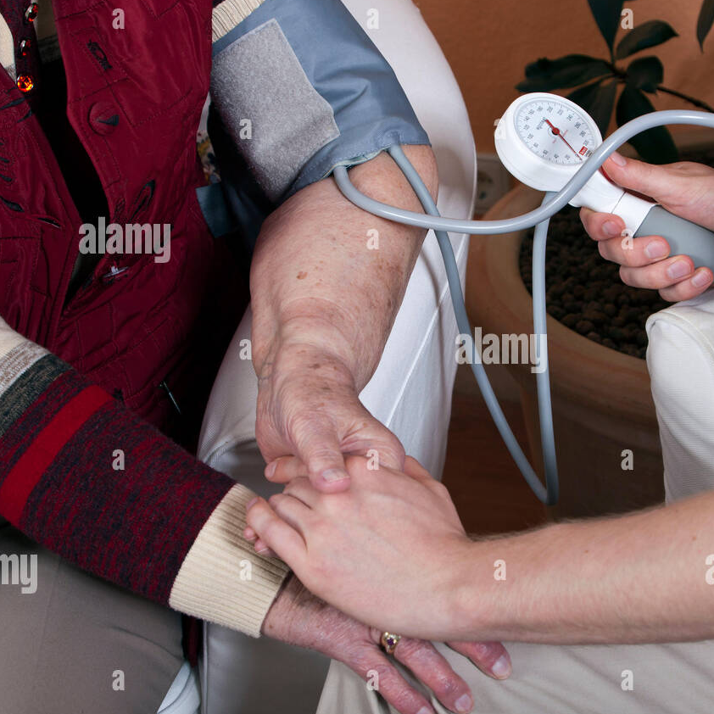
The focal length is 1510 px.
From this vantage point, how far off is the white gauge housing seen at [560, 153] in cm? Digits only.
103.2
Which is nearer to the camera, would you say: the spot at pixel [525, 573] or the spot at pixel [83, 336]?
spot at pixel [525, 573]
What depth would a depth sensor at the camera report for the striped knit cuff seen at [228, 571] in cm? Digits only.
102.6
Can you tell how far the spot at pixel [281, 136] is from the camera in cm? Digits only.
117.0
